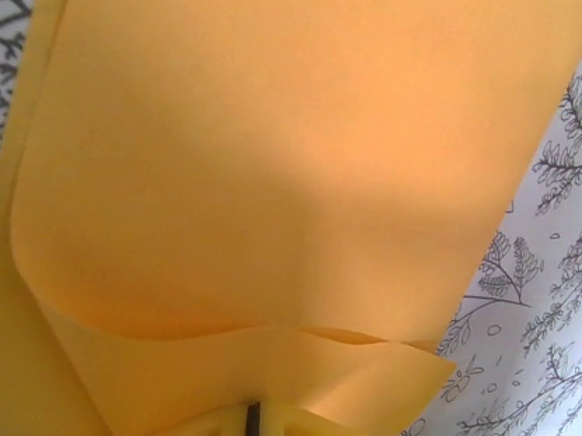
In the comparison between the point at <167, 277> and the point at <533, 144>, the closer to the camera is the point at <167, 277>.
In this photo, of the point at <391, 38> and the point at <578, 10>, the one closer to the camera is the point at <391, 38>.
The point at <274, 330> has a depth from the camera of 8.7 cm.
The distance of the point at <391, 38> from the point at <274, 330> is about 4.7 cm.
The z-distance from the camera to the point at <297, 303> is 8.8 cm.
Along the camera's viewing axis, the point at <379, 132> is 8.5 cm out.
The point at <533, 144> and the point at <167, 277> sit about 8.3 cm from each other.
